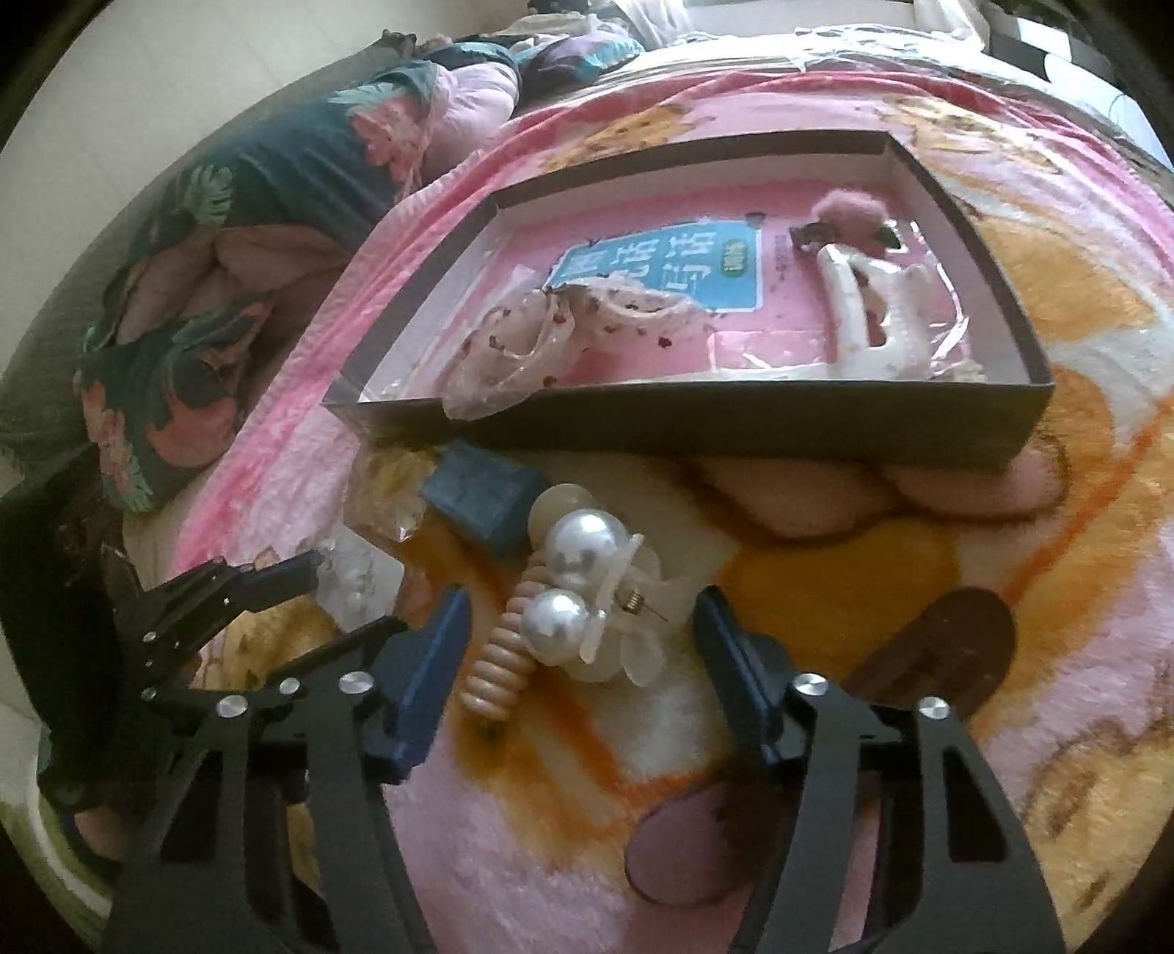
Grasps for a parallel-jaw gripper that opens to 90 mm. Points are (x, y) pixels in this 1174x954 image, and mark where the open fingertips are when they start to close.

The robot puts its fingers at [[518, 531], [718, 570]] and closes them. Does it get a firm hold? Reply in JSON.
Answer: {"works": false, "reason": "blocked"}

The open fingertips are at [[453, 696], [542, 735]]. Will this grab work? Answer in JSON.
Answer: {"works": true}

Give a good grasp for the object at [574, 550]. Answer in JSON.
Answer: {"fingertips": [[505, 757], [646, 513]]}

